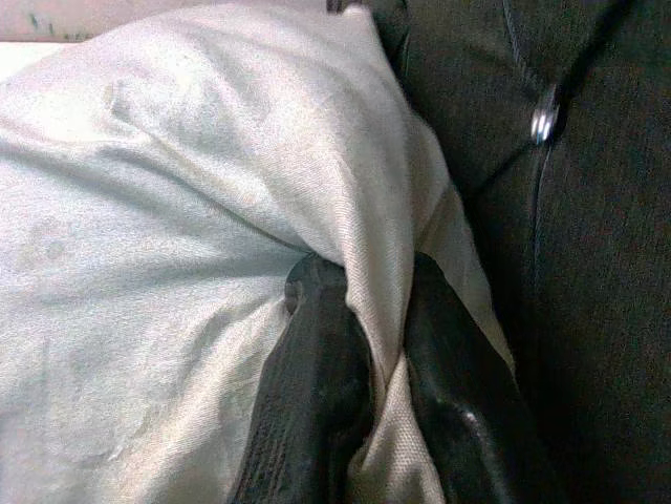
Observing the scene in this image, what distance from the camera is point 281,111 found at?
0.089 meters

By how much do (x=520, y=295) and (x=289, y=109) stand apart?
0.127 metres

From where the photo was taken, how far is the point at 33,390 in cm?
9.3

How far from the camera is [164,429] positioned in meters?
0.087

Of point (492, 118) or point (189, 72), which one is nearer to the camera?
point (189, 72)

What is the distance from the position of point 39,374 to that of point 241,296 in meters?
0.047

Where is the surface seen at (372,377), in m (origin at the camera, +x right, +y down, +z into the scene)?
(0.006, 0.020, 0.065)

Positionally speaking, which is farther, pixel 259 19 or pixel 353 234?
pixel 259 19

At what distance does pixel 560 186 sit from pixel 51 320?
15.7cm

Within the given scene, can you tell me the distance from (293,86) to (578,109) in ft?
0.327

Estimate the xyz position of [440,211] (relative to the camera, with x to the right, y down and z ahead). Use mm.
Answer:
(35, -12, 141)

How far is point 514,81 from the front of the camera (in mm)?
171

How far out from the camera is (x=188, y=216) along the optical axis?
0.102 m

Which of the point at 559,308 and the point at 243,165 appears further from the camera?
the point at 559,308

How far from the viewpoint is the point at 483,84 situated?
19.4cm

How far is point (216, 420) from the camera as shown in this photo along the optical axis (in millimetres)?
83

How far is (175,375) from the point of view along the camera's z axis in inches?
3.65

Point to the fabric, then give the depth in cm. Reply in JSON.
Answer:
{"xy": [387, 316], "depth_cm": 6.8}
